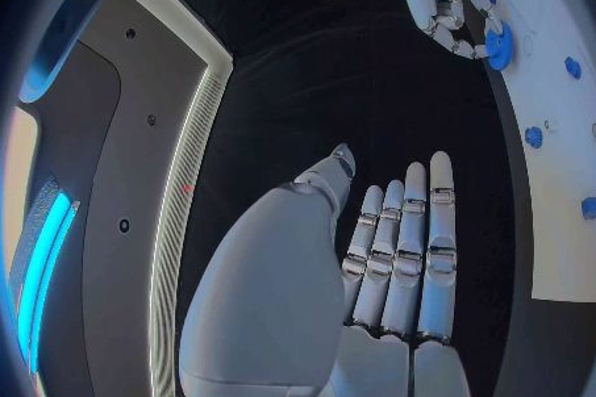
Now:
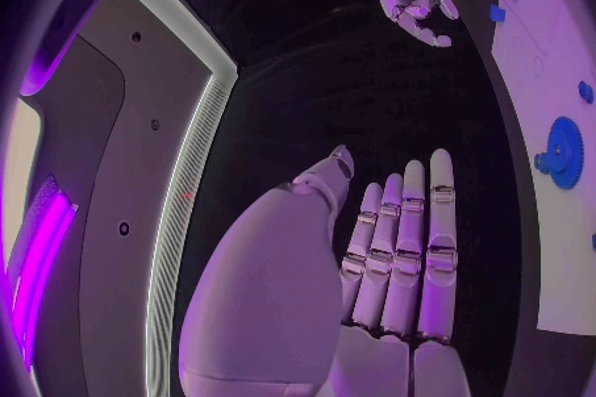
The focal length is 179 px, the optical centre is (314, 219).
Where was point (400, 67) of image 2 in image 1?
[396, 56]
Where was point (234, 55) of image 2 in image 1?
[229, 46]
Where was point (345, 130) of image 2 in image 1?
[343, 121]
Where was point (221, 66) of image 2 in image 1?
[216, 58]
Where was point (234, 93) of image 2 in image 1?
[230, 85]
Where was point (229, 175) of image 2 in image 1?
[227, 167]
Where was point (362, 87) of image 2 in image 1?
[358, 76]
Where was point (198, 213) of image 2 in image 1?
[197, 206]
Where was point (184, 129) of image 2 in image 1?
[181, 123]
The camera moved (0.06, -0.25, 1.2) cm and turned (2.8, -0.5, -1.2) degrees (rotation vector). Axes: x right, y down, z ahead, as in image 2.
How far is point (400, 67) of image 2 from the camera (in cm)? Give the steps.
Match in image 1: (396, 56)
Lens distortion: too large to triangulate
Depth ≈ 73.5 cm
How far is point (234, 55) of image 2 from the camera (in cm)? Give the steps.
Match in image 1: (229, 46)
Lens distortion: too large to triangulate
Depth ≈ 134.1 cm
